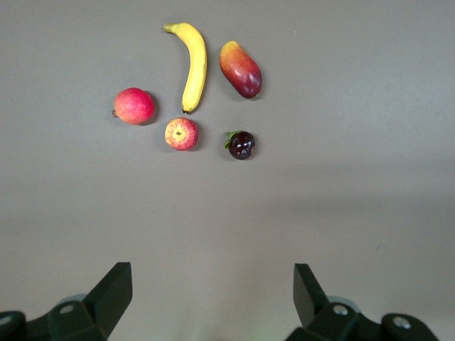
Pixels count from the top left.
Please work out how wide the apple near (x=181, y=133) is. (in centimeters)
6.6 cm
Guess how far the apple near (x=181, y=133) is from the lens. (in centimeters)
56.5 cm
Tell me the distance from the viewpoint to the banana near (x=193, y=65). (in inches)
22.4 in
